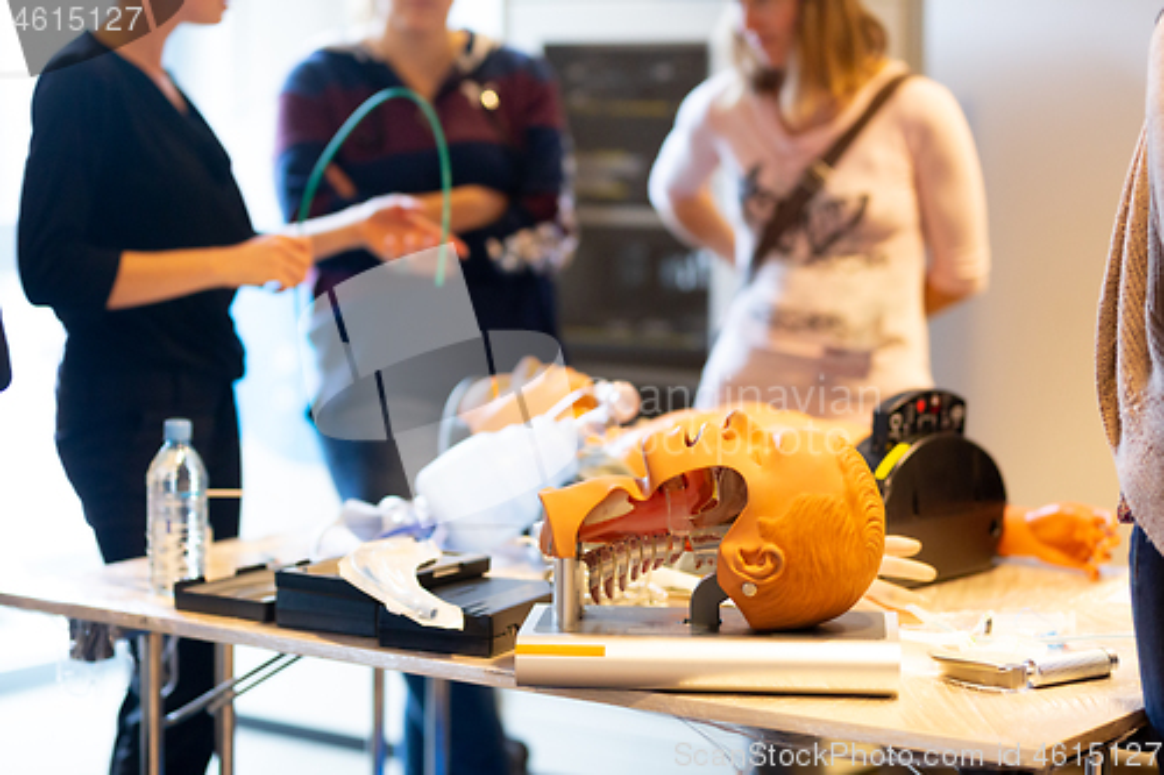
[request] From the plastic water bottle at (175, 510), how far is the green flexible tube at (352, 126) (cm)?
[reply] approximately 84.1cm
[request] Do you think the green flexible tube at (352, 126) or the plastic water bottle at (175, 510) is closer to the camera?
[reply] the plastic water bottle
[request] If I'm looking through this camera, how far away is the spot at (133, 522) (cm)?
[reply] approximately 245.6cm
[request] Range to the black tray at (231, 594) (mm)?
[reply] approximately 1938mm
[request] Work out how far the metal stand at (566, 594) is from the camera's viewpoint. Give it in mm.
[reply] approximately 1711mm
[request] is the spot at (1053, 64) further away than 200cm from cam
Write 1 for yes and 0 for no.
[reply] 1
